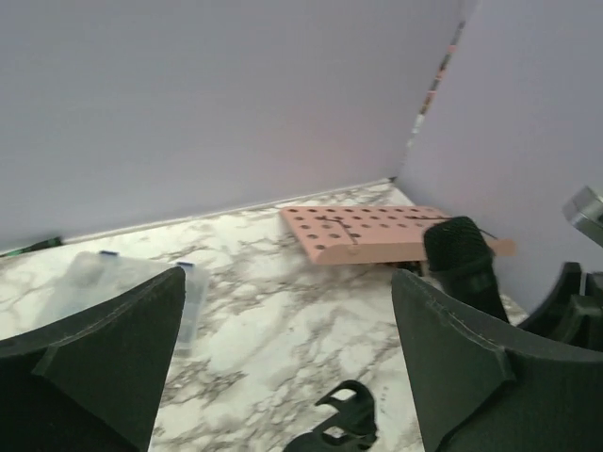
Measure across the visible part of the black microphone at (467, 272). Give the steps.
Physical span ≈ 3.9 cm
Edge pixels: (437, 279), (492, 267)
Apparent span = sqrt((492 - 437)^2 + (279 - 267)^2) = 56 px
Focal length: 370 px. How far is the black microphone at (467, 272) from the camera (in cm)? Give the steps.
Depth = focal length * physical span / apparent span = 370 * 3.9 / 56 = 25.8 cm
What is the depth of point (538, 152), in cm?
68.5
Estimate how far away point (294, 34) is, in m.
0.594
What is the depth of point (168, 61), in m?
0.525
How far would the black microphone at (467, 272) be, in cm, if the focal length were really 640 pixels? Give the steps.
Depth = focal length * physical span / apparent span = 640 * 3.9 / 56 = 44.6 cm
